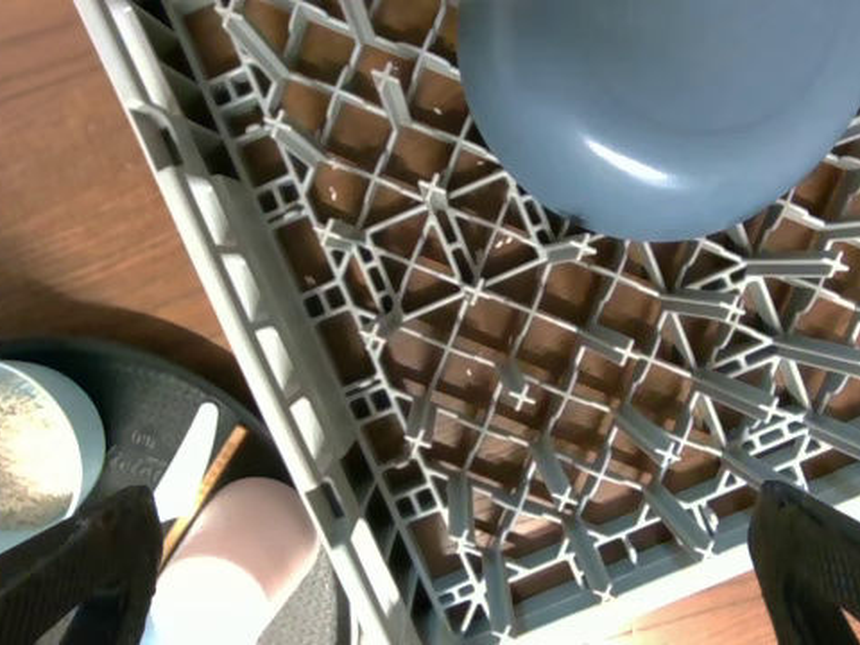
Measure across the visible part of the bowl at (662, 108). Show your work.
Real span: about 16.6 cm
Edge pixels: (475, 120), (850, 120)
Span in pixels = 850 - 475 = 375 px
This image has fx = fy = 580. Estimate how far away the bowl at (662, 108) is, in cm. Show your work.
Distance from the camera = focal length * real span / span in pixels = 580 * 16.6 / 375 = 25.7 cm
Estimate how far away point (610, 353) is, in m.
0.331
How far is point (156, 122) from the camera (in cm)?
26.4
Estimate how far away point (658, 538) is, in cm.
36.9
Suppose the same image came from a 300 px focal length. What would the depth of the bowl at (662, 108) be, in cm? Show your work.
Distance from the camera = focal length * real span / span in pixels = 300 * 16.6 / 375 = 13.3 cm
